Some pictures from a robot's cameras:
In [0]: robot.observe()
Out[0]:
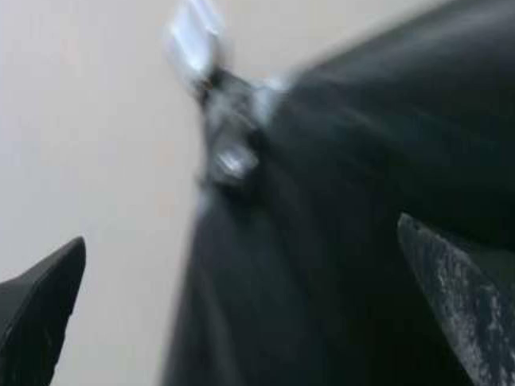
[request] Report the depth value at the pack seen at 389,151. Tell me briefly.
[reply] Roughly 0.178 m from the viewpoint.
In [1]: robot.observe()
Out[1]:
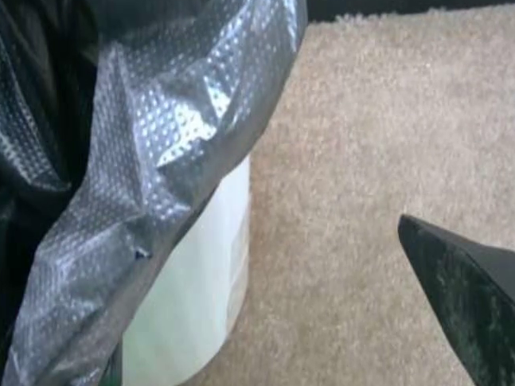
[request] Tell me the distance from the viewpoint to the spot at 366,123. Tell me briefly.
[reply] Somewhere near 0.555 m.
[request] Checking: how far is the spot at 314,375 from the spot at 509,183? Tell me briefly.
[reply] About 0.306 m, straight-line.
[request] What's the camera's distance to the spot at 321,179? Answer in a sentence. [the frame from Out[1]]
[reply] It's 0.515 m away.
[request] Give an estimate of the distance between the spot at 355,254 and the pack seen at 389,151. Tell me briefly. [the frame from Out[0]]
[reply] ~0.039 m
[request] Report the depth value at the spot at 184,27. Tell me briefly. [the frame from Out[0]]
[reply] Approximately 0.273 m.
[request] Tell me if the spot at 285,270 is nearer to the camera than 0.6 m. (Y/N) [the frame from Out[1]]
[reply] Y
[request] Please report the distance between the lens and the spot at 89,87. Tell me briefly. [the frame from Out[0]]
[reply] About 0.337 m.
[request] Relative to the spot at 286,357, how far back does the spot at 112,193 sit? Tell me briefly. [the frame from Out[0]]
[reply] Around 0.119 m, I think.
